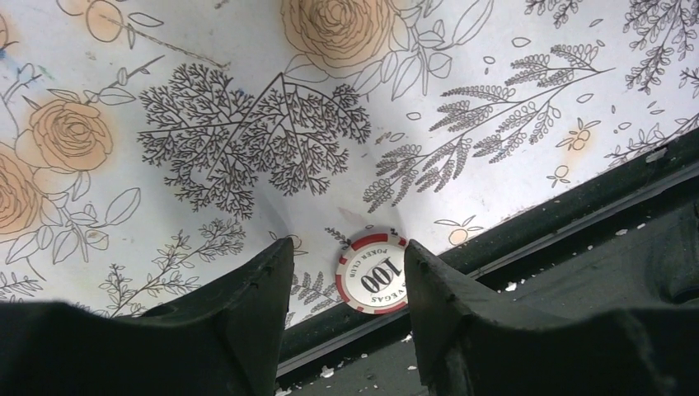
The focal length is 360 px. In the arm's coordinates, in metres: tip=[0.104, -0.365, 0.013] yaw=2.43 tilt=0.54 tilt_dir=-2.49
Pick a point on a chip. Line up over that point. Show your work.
Chip: pixel (370, 276)
Spot straight below the gripper: (344, 241)
Gap right in the image ≈ 0.012 m
Gap up in the image ≈ -0.016 m
Image right, in the arm's axes = (cos(yaw), sin(yaw)) = (cos(2.43), sin(2.43)) = (-0.757, 0.653)
Image up, in the arm's axes = (-sin(yaw), cos(yaw)) = (-0.653, -0.757)
Move = gap right × image right + gap up × image up = 0.012 × (-0.757, 0.653) + (-0.016) × (-0.653, -0.757) = (0.001, 0.020) m
New position = tip + move = (0.104, -0.365) + (0.001, 0.020) = (0.105, -0.345) m
Distance to move = √(0.001² + 0.020²) = 0.02002 m
Lined up before the move (within 0.02 m)? 0.02002 ≥ 0.02, so no
